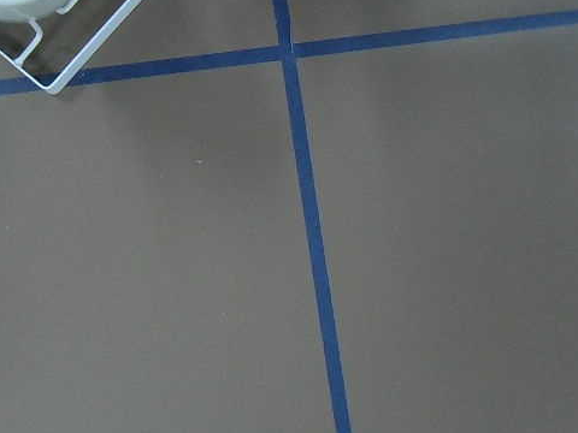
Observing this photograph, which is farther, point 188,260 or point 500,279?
point 500,279

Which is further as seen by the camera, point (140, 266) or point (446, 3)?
point (446, 3)

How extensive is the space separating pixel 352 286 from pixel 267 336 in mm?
64

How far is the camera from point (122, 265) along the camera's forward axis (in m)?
0.356

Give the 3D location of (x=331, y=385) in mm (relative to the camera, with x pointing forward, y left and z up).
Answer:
(371, -28, -112)

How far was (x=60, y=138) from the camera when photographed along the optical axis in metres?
0.351

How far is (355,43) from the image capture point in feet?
1.225

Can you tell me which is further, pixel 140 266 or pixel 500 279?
pixel 500 279

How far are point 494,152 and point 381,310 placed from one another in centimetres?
13.2

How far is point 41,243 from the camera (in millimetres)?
350

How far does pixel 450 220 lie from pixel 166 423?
0.754 ft

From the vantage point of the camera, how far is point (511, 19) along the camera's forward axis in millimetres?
386

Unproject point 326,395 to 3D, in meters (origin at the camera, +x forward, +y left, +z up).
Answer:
(0.370, -0.025, -0.118)

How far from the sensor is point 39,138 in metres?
0.350

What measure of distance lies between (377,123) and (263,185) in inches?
3.42

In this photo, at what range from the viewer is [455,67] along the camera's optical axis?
15.00 inches

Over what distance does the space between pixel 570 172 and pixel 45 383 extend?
1.228 ft

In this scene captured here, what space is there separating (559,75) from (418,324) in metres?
0.195

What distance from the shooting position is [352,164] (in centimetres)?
37.3

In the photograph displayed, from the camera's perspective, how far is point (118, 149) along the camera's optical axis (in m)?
0.356

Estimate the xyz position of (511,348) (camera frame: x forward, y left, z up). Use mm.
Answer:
(384, -150, -89)
